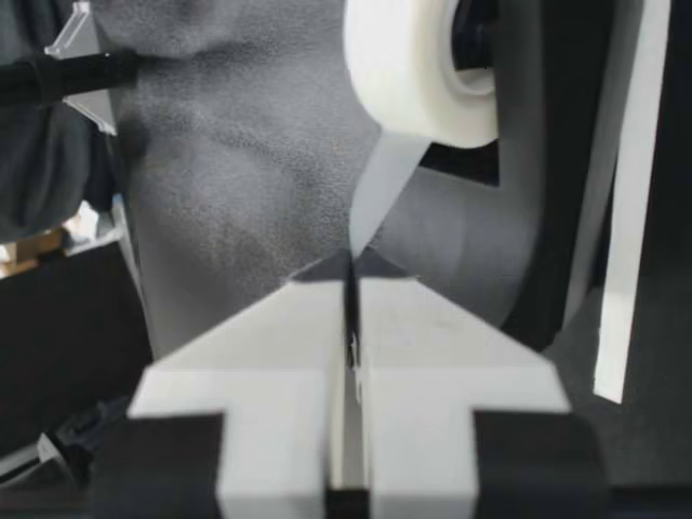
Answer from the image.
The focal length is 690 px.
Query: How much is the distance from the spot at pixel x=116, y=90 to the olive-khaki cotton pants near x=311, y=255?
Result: I'd need a view that shows the olive-khaki cotton pants, and this one doesn't.
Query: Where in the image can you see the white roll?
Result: x=416, y=65
